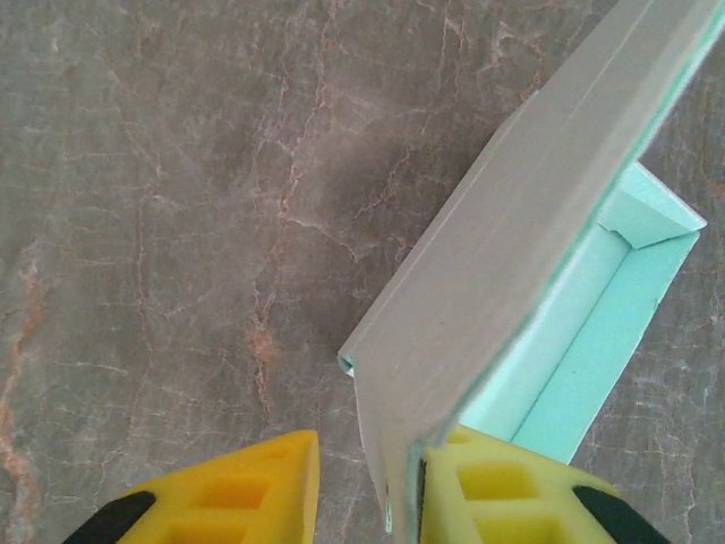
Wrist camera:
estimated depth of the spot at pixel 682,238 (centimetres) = 21.7
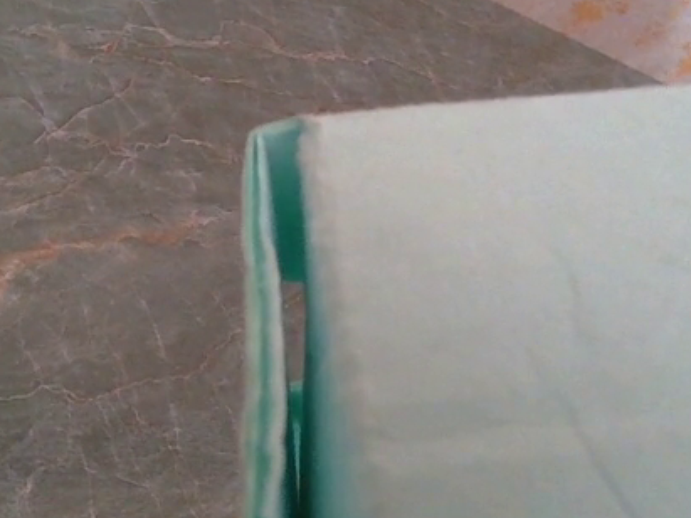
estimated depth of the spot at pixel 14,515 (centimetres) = 16.9
